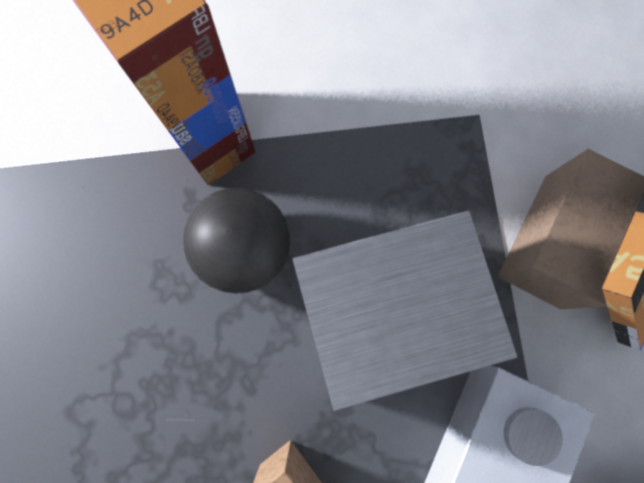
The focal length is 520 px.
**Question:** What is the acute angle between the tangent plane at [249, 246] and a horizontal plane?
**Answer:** 24 degrees.

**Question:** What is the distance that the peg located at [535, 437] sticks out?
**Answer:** 0.7 cm.

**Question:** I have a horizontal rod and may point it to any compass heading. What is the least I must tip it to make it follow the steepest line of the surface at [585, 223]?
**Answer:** 0 degrees.

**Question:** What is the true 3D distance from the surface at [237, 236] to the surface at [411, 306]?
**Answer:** 8.9 cm.

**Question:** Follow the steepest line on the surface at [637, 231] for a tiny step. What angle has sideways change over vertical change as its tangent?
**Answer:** 54 degrees.

